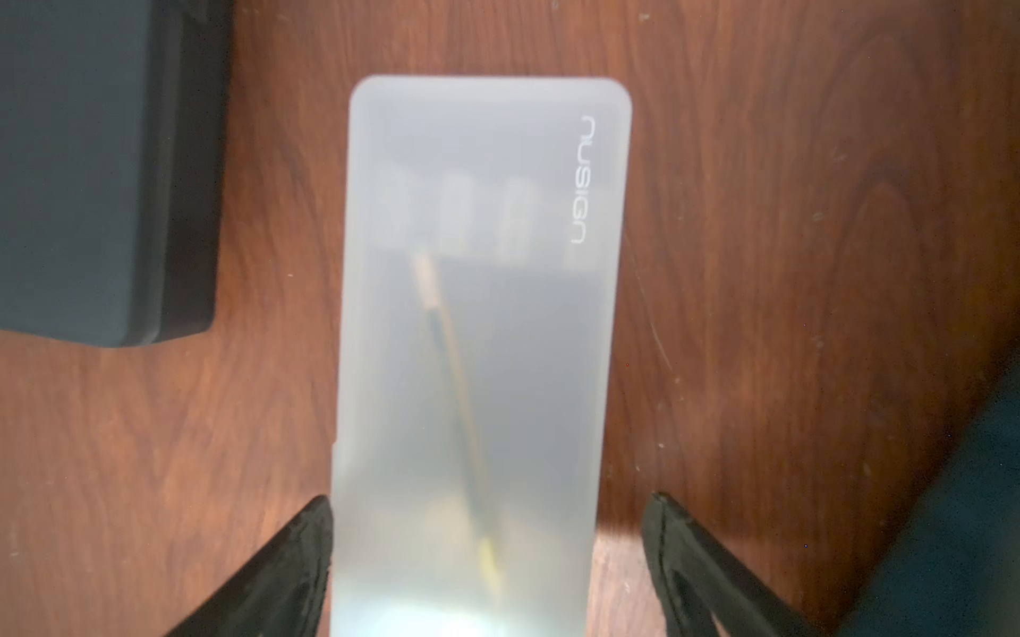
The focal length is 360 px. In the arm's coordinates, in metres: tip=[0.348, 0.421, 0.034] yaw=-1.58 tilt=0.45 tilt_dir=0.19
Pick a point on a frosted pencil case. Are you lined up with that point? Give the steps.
Frosted pencil case: at (480, 330)
Spot straight below the gripper: (499, 486)
Gap right in the picture ≈ -0.006 m
Gap up in the picture ≈ 0.045 m
Picture right, in the arm's axes = (cos(yaw), sin(yaw)) = (cos(-1.58), sin(-1.58)) = (-0.009, -1.000)
Picture up, in the arm's axes = (-sin(yaw), cos(yaw)) = (1.000, -0.009)
Move = gap right × picture right + gap up × picture up = -0.006 × (-0.009, -1.000) + 0.045 × (1.000, -0.009) = (0.045, 0.006) m
Target = tip + move = (0.348, 0.421) + (0.045, 0.006) = (0.393, 0.427) m
Length of the move = √(0.045² + 0.006²) = 0.045 m
Lined up (within 0.02 m)? 0.045 ≥ 0.02, so no
